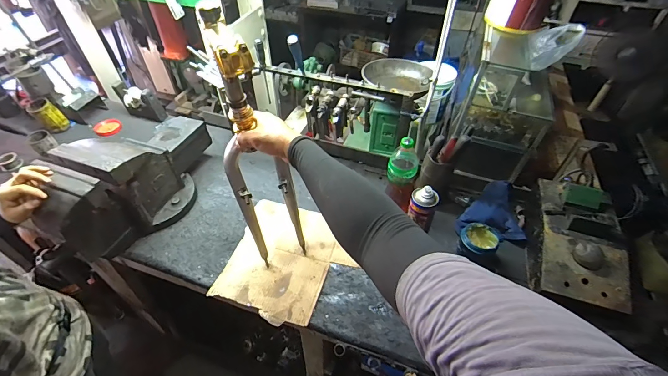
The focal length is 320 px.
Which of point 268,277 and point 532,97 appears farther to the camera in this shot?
point 532,97

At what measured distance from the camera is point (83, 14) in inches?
50.99

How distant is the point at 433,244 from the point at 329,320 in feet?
1.535

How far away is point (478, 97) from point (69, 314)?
1.184m

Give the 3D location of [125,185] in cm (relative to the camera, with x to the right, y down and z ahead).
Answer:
(-53.1, -0.6, 82.3)

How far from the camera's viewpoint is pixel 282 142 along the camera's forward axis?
1.876 ft

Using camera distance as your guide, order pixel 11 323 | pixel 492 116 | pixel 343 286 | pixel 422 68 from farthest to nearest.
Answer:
pixel 422 68 > pixel 492 116 > pixel 343 286 > pixel 11 323

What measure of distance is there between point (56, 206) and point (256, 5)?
1044mm

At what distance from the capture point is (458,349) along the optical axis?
262mm

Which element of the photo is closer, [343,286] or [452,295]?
[452,295]

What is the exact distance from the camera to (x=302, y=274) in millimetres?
861

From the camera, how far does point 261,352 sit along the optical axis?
1.311 m

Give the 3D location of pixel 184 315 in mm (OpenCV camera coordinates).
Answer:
(-685, 581, 1478)

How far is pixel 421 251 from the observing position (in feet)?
1.339

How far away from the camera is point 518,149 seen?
3.145 feet

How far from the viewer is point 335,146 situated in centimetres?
115.4

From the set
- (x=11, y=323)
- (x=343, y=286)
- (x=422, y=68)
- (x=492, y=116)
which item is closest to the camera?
(x=11, y=323)

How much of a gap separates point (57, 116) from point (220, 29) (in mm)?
1190

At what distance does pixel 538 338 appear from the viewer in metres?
0.221

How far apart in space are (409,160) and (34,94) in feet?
4.466

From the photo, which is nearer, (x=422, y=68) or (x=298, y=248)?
(x=298, y=248)

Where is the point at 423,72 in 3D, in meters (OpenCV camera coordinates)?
(0.319, -0.411, 1.153)

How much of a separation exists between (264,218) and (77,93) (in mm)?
993
